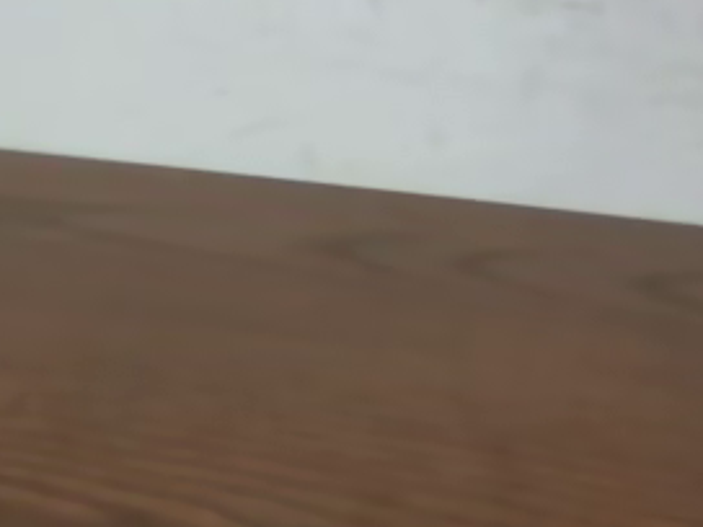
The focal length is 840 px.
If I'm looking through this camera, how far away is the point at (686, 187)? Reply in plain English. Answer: Along the camera's viewing axis, the point at (686, 187) is 24.1 in out.
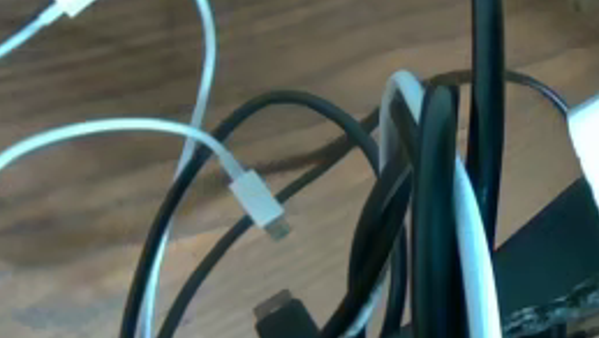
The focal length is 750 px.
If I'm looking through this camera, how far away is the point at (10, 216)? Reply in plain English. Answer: Along the camera's viewing axis, the point at (10, 216) is 11.2 in out.
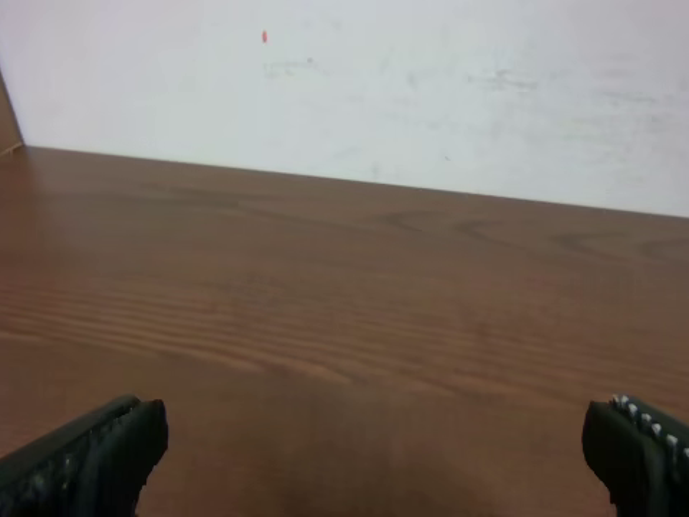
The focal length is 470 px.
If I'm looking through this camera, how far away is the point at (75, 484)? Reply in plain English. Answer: Along the camera's viewing axis, the point at (75, 484) is 2.7 in out.
